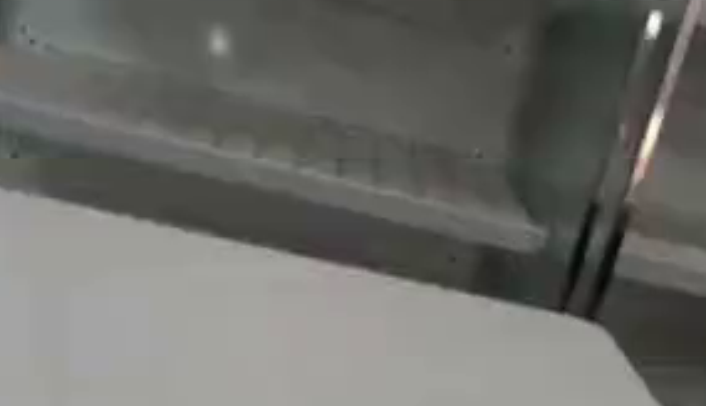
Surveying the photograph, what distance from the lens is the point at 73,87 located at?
4.142ft

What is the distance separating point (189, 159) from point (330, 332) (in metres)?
0.682

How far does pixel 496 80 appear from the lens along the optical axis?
4.838 feet

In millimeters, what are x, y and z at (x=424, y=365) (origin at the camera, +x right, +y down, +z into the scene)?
(43, 96, 482)

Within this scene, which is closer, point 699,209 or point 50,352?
point 50,352

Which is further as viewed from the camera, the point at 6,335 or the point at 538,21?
the point at 538,21

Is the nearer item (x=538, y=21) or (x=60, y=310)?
(x=60, y=310)

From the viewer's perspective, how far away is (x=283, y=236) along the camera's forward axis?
60.42 inches

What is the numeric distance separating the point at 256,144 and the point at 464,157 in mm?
445

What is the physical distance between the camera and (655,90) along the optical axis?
100.0 centimetres

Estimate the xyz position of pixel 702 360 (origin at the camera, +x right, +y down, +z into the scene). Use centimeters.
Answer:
(68.1, 30.4, 152.2)

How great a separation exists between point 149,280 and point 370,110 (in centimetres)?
102.5

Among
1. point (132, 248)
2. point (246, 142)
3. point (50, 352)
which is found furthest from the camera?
point (246, 142)

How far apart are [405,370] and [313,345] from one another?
2.16 inches

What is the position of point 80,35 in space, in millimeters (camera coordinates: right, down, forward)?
(-460, -281, 1480)

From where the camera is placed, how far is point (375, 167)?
1.262 meters

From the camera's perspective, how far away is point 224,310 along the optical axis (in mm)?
493

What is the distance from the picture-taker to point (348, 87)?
149.1 cm

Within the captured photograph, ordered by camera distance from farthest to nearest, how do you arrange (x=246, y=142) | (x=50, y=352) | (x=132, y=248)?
(x=246, y=142) > (x=132, y=248) > (x=50, y=352)

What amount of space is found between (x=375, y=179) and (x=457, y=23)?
0.409 meters

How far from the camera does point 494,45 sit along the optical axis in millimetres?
1462

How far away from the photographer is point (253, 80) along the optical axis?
1493 millimetres

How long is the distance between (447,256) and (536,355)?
99.6 cm
